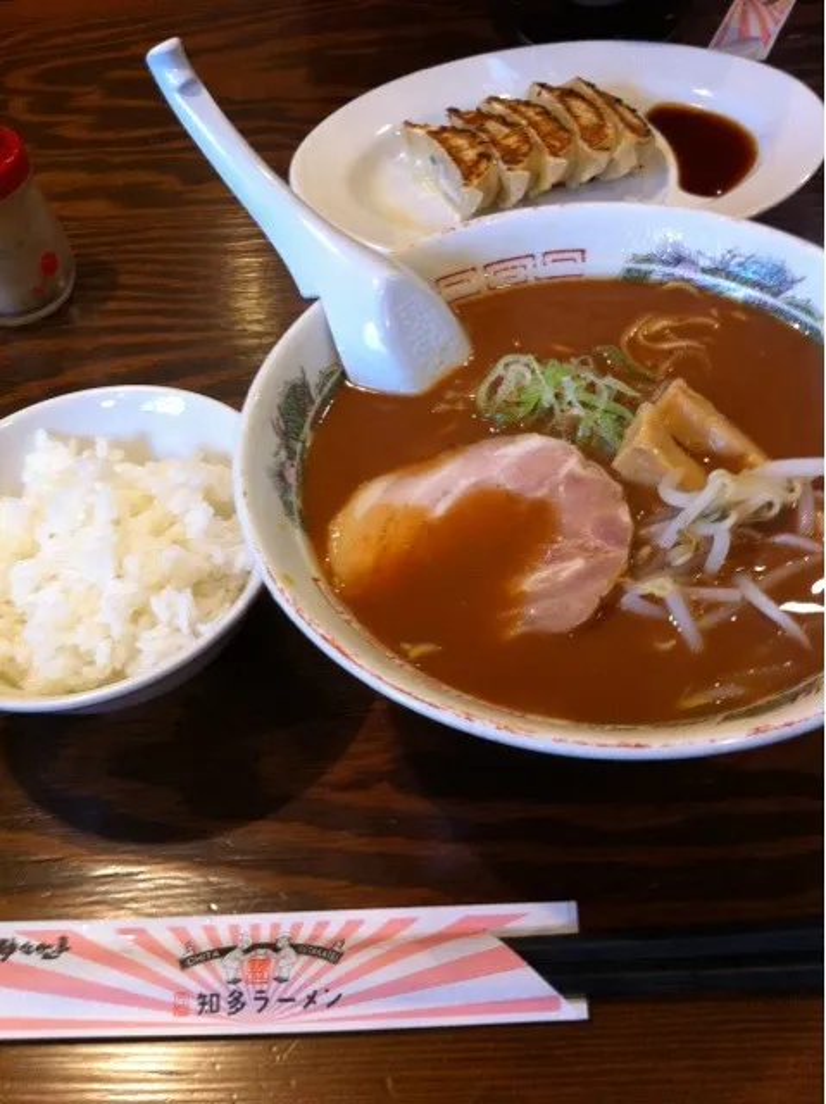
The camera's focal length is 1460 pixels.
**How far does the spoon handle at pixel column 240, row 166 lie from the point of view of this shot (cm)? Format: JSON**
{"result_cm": 51.1}

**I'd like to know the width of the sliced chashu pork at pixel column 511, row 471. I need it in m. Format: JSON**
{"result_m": 0.061}

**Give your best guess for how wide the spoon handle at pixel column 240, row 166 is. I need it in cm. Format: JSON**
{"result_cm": 1.5}

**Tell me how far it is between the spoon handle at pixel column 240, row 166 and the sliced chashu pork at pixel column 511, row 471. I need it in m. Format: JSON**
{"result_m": 0.149}

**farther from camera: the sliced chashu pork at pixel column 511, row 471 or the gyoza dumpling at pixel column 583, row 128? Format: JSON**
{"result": "gyoza dumpling"}

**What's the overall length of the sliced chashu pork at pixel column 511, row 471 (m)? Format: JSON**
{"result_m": 0.092}

